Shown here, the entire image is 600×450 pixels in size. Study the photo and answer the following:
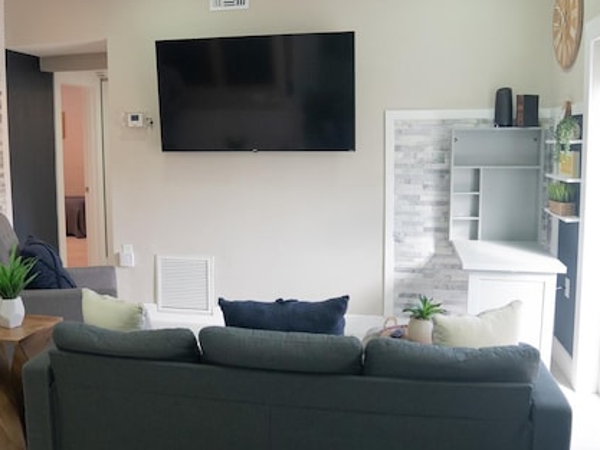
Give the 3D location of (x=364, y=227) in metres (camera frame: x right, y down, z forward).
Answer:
(0.50, 0.02, 5.13)

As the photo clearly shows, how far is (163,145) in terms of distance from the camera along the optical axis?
515 centimetres

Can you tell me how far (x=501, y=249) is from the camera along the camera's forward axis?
4645 millimetres

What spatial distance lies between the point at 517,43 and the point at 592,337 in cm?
213

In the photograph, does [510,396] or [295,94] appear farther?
[295,94]

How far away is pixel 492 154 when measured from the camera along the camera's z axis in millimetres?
4950

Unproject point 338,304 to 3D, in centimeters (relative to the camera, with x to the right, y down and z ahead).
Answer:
(16, 33, 277)

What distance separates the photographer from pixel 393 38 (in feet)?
16.1

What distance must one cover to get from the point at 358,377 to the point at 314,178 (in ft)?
9.14

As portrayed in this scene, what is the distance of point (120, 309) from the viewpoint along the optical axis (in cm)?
286

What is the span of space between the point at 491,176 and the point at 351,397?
9.55ft

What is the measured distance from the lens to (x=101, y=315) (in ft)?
9.39

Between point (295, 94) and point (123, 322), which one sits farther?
point (295, 94)

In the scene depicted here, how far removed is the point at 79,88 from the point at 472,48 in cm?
415

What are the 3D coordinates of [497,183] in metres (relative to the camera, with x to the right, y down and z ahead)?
(1.45, -0.31, 4.94)

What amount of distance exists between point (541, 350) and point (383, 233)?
1.45 metres

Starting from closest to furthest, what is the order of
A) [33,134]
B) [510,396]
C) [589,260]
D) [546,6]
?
[510,396]
[589,260]
[546,6]
[33,134]

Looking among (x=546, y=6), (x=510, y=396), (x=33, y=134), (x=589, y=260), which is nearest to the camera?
(x=510, y=396)

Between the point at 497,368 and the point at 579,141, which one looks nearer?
the point at 497,368

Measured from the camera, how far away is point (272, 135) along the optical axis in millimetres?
4973

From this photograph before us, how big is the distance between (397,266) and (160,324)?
2.03 m

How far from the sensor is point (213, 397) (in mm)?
2564

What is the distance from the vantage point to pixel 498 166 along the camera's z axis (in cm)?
484
